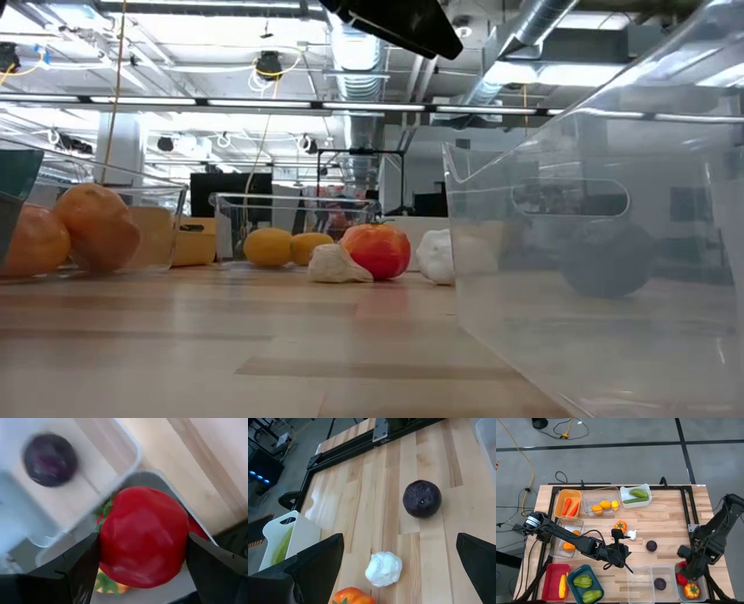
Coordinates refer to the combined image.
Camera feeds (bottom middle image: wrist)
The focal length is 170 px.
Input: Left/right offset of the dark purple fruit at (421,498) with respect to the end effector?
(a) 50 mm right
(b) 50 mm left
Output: (a) 50 mm right
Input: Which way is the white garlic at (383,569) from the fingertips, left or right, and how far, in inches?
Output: 0.5 in left.
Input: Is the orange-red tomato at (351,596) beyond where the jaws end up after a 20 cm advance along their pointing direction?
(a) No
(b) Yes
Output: (a) No
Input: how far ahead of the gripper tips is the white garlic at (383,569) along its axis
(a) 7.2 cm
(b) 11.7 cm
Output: (b) 11.7 cm
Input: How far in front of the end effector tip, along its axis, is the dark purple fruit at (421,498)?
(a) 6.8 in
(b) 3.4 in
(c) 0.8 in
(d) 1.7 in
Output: (a) 6.8 in
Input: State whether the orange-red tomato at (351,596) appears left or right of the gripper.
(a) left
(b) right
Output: (a) left
